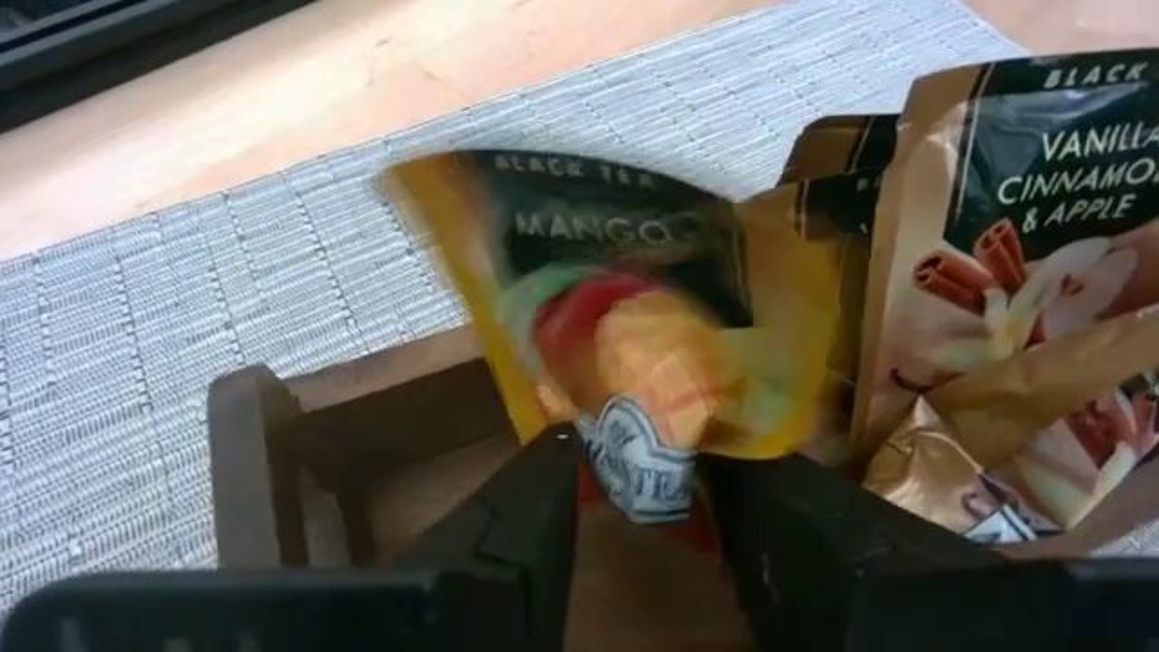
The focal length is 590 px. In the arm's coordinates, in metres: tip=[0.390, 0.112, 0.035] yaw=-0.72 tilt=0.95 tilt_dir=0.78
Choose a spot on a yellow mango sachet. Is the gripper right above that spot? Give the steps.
Yellow mango sachet: pixel (623, 326)
Where the gripper would land: (638, 434)
Error right in the image: about -0.006 m
Error up in the image: about 0.007 m
Image right, in the arm's axes = (cos(yaw), sin(yaw)) = (cos(-0.72), sin(-0.72)) = (0.752, -0.659)
Image up, in the arm's axes = (-sin(yaw), cos(yaw)) = (0.659, 0.752)
Move = error right * image right + error up * image up = -0.006 * (0.752, -0.659) + 0.007 * (0.659, 0.752) = (0.000, 0.009) m
New position = tip + move = (0.390, 0.112) + (0.000, 0.009) = (0.390, 0.121) m
Length of the move = sqrt(0.000^2 + 0.009^2) = 0.009 m
Lined up (within 0.02 m)? 0.009 < 0.02, so yes
